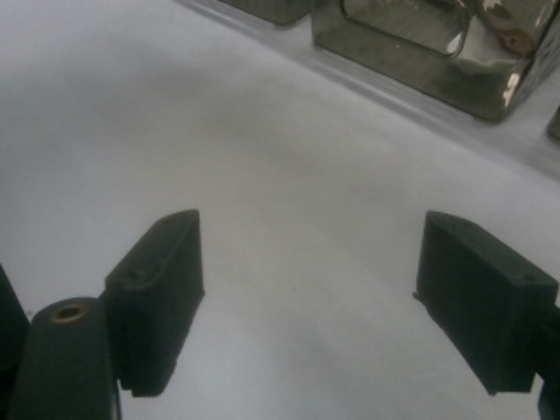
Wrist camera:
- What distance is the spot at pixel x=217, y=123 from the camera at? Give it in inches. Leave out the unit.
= 9.9
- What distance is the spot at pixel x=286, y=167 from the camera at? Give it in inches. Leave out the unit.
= 8.8
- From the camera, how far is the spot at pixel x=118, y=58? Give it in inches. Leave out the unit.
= 12.3
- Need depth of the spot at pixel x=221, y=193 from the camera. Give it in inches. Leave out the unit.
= 8.5
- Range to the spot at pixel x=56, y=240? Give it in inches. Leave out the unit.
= 8.3
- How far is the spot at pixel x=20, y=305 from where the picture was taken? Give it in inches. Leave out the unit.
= 7.4
